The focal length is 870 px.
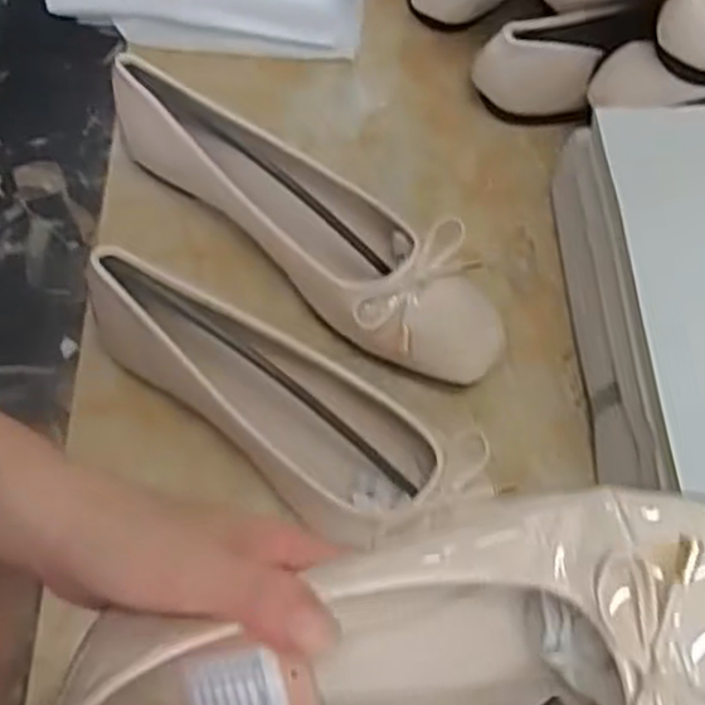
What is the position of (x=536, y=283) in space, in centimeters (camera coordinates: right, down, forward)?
(10.5, -4.2, 49.8)

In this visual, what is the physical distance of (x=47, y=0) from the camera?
534 mm

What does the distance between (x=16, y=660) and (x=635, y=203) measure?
0.38m

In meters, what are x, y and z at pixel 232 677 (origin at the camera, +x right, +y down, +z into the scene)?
(-0.043, 0.111, 0.323)

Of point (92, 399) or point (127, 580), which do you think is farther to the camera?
point (92, 399)

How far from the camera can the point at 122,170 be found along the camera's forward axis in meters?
0.51

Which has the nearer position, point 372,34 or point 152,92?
point 152,92

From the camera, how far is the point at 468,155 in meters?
0.52

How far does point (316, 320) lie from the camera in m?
0.47

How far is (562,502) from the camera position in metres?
0.29

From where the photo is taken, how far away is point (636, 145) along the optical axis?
17.59 inches

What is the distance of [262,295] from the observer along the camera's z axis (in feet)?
1.56

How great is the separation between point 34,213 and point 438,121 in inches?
9.93

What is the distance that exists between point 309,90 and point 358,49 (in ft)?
0.15

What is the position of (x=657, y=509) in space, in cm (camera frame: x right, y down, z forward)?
(9.6, 4.7, 28.8)

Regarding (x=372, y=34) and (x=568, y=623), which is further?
(x=372, y=34)

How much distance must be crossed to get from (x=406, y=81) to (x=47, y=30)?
0.809 feet

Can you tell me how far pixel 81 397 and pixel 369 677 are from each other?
0.23 meters

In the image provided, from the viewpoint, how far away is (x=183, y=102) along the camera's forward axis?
456mm

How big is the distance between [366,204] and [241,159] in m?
0.07

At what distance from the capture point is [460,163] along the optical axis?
1.693 ft

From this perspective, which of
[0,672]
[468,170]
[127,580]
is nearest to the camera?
[127,580]

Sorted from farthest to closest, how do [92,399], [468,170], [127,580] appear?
[468,170] → [92,399] → [127,580]
